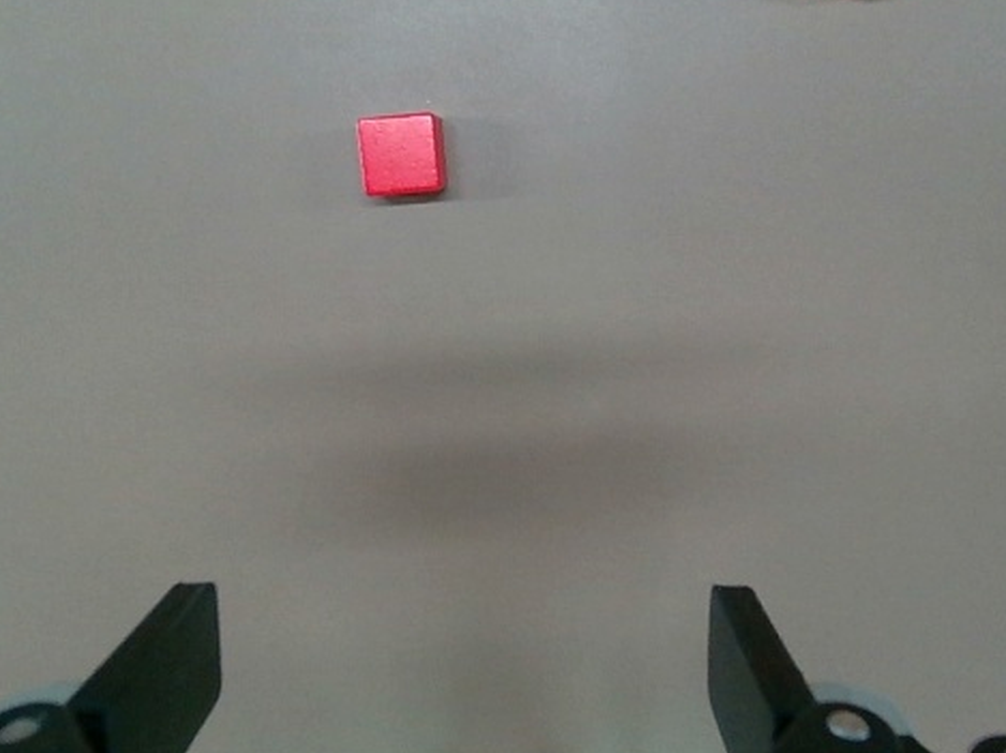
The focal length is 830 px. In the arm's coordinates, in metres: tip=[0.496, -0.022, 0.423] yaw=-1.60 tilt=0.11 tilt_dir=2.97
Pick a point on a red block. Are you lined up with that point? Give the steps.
Red block: at (400, 146)
Going straight down, the gripper lands at: (513, 259)
Gap right in the picture ≈ -0.069 m
Gap up in the picture ≈ 0.079 m
Picture right, in the arm's axes = (cos(yaw), sin(yaw)) = (cos(-1.60), sin(-1.60)) = (-0.029, -1.000)
Picture up, in the arm's axes = (-sin(yaw), cos(yaw)) = (1.000, -0.029)
Move = gap right × picture right + gap up × picture up = -0.069 × (-0.029, -1.000) + 0.079 × (1.000, -0.029) = (0.081, 0.067) m
New position = tip + move = (0.496, -0.022) + (0.081, 0.067) = (0.577, 0.045) m
Distance to move = √(0.081² + 0.067²) = 0.105 m
Lined up (within 0.02 m)? 0.105 ≥ 0.02, so no
